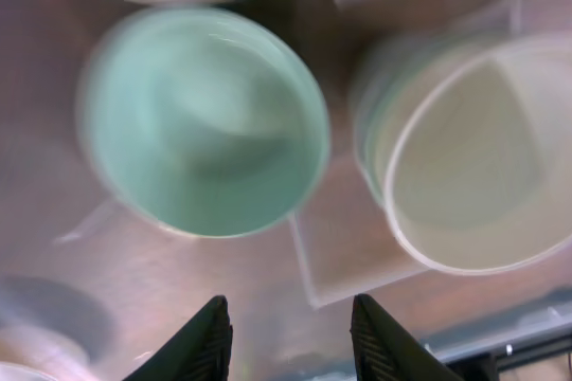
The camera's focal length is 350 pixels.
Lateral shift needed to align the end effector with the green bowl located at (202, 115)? 59 millimetres left.
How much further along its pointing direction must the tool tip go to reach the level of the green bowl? Around 152 millimetres.
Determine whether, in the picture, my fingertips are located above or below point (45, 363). Above.
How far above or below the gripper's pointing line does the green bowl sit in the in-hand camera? 18 millimetres up.
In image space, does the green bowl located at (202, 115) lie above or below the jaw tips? Above.
